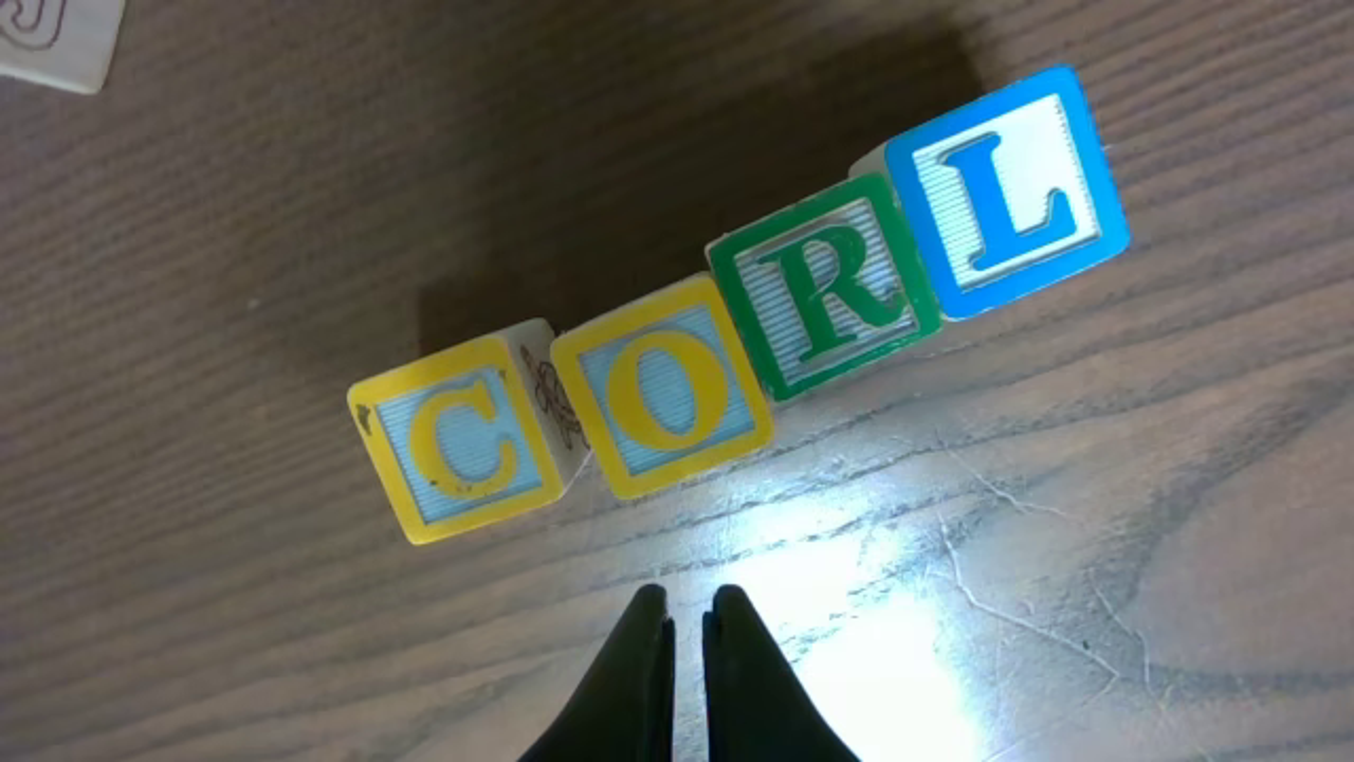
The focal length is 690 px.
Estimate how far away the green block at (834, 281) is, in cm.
10.6
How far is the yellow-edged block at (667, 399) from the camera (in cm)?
11.4
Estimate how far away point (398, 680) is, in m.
0.158
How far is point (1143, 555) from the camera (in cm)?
14.4
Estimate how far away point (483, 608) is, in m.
0.154
